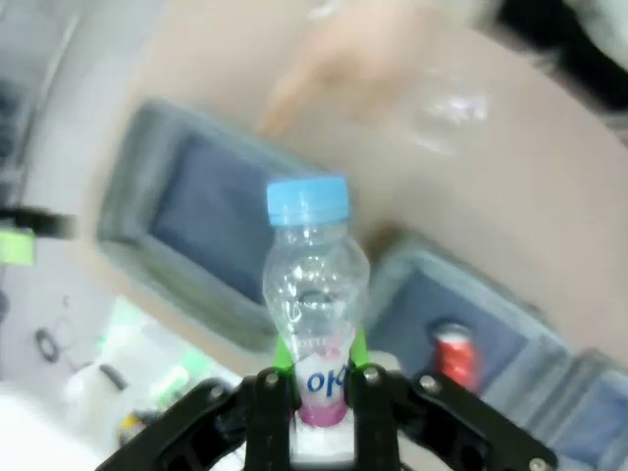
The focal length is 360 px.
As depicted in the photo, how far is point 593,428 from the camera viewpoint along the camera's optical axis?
0.427 metres

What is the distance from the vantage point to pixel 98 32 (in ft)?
4.574

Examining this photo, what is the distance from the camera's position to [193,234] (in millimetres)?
479

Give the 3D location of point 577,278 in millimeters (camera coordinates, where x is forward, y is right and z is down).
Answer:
(409, 377, 48)

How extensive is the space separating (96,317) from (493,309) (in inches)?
72.07

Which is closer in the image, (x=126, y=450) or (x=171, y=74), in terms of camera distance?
(x=126, y=450)

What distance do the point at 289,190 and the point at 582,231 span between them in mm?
478

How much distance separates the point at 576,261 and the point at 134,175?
626 mm

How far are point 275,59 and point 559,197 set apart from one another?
42.3 centimetres

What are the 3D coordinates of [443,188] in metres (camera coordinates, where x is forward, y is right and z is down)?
(0.424, 0.163, -0.069)

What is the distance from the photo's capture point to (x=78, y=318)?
1.650 metres

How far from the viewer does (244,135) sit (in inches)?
14.89

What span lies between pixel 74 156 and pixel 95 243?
1518 millimetres

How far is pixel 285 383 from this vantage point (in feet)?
0.349

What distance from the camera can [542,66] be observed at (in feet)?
1.221

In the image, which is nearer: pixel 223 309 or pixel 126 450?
pixel 126 450

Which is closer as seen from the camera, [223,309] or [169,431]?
[169,431]

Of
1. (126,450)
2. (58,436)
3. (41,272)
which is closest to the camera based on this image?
(126,450)

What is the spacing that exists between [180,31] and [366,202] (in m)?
0.369

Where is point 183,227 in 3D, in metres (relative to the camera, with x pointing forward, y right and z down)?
(0.479, -0.178, -0.024)

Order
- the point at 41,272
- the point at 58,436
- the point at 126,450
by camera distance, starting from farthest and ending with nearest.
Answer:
the point at 41,272 → the point at 58,436 → the point at 126,450

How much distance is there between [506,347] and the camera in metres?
0.434

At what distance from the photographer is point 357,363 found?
118 mm
